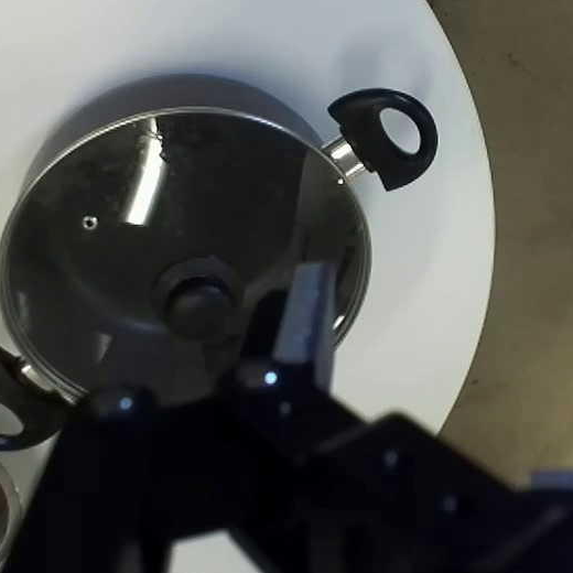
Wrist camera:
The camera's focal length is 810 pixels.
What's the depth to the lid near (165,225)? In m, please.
0.523

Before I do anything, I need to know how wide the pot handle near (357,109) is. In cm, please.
5.7

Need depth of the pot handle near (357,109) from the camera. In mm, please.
534

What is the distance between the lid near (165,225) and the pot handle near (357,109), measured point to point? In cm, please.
14.5

